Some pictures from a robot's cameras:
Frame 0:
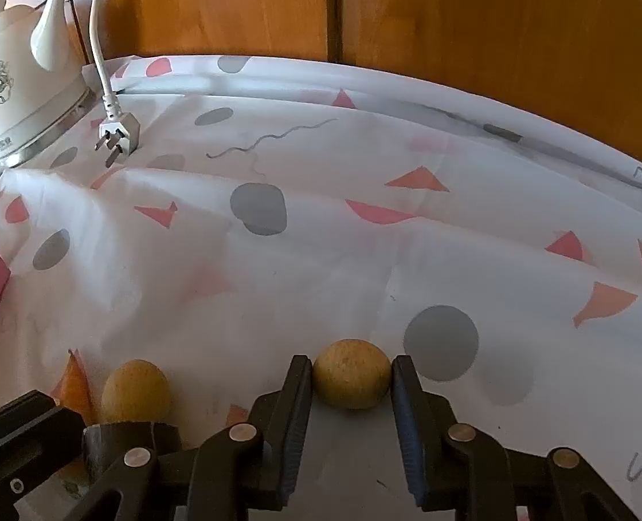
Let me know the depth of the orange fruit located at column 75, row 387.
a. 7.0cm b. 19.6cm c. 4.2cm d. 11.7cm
d
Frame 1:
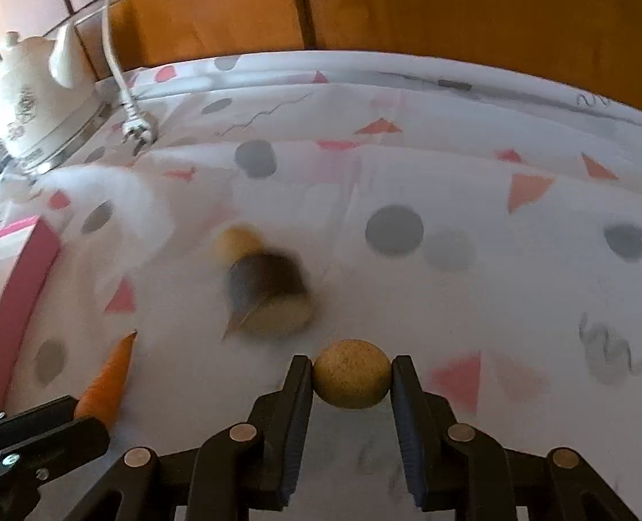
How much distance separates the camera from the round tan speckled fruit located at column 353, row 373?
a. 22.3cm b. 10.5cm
b
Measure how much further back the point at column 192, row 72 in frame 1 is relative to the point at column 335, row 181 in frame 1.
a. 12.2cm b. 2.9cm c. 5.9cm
a
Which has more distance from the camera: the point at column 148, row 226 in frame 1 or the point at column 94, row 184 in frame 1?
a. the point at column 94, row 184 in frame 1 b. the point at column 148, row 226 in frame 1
a
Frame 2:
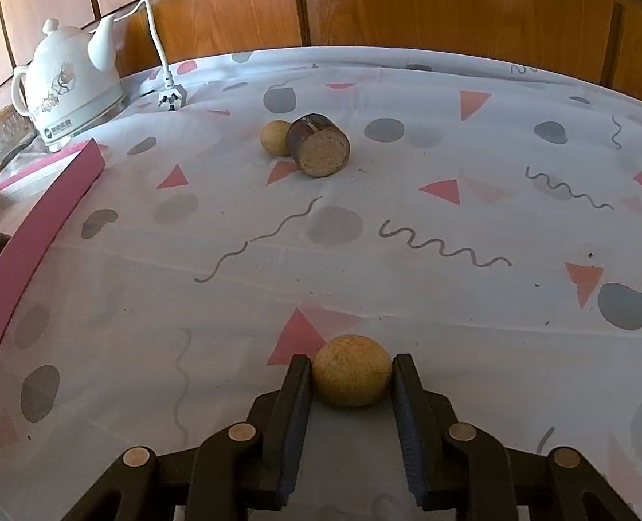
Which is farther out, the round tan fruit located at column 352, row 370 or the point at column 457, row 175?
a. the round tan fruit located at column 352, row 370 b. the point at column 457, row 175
b
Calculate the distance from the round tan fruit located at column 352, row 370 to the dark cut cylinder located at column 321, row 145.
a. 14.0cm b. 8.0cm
a
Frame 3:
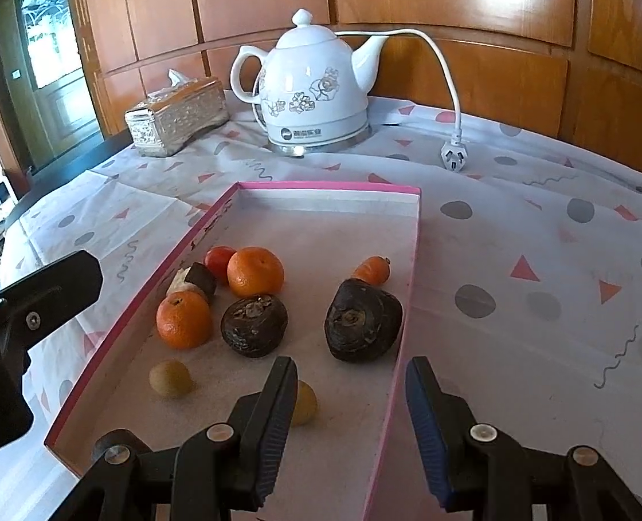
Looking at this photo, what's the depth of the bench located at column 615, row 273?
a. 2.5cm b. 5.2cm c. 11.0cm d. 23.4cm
d
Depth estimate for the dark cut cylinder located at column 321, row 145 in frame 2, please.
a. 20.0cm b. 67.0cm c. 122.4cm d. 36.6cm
a
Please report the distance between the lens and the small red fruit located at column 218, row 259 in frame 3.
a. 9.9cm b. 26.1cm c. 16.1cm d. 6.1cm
b
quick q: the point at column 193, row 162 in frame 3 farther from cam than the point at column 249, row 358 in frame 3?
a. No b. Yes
b
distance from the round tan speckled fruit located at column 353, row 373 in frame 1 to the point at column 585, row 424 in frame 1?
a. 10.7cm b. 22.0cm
a
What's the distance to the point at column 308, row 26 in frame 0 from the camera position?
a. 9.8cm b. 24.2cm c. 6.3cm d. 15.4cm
b
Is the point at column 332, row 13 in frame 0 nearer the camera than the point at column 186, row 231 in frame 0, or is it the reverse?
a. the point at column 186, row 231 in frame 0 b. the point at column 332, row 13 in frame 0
a
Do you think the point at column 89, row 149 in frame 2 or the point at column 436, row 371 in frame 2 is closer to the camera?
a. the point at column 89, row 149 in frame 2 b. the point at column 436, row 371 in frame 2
b
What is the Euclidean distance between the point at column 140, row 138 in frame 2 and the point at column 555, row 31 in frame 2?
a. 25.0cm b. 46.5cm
b
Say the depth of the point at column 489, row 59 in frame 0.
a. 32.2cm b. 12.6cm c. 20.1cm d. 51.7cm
c
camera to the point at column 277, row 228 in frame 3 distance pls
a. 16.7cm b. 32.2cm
b
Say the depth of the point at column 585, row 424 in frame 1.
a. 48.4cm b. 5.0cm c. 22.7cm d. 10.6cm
d
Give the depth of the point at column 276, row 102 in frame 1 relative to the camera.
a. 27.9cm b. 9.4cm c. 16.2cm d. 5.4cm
a
